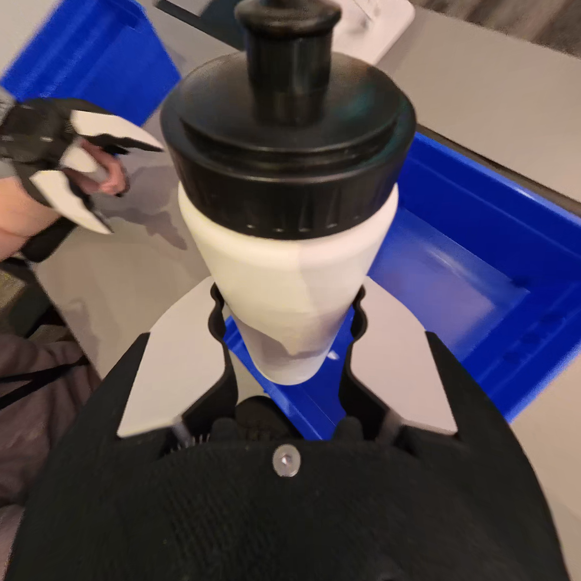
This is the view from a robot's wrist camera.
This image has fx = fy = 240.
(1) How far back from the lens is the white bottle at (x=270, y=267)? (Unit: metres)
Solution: 0.062 m
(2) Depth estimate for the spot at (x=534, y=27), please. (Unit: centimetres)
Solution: 101.9 cm
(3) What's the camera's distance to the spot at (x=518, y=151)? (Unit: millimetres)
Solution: 296 mm
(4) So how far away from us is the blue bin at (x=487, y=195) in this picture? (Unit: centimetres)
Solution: 22.0 cm
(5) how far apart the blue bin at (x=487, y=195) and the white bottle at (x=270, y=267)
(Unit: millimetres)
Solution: 254 mm
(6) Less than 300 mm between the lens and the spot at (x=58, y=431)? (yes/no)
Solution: no
